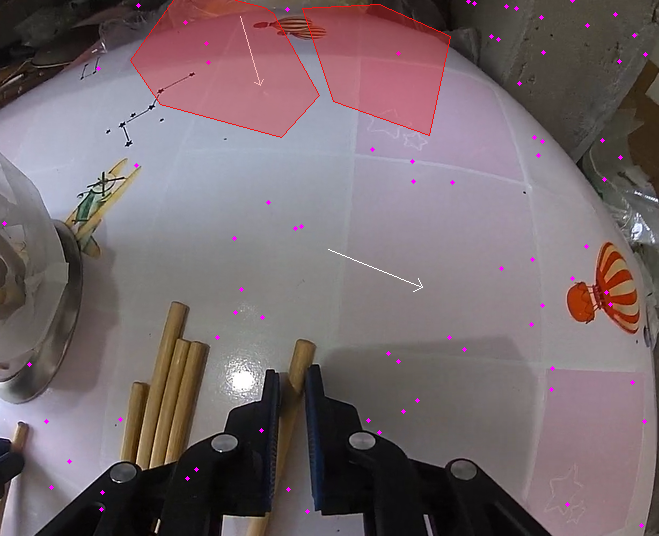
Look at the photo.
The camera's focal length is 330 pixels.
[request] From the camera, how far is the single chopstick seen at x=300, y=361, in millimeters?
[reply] 127 mm
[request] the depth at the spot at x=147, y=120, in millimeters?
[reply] 183 mm
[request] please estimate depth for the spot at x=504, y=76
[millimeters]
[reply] 226 mm
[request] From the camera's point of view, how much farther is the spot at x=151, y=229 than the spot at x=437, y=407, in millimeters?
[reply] 31 mm
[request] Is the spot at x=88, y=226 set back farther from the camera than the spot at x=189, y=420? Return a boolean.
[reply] true
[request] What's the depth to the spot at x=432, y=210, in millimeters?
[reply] 153 mm
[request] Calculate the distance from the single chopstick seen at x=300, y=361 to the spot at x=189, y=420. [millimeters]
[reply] 53 mm
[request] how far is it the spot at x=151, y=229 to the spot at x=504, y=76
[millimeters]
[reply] 300 mm
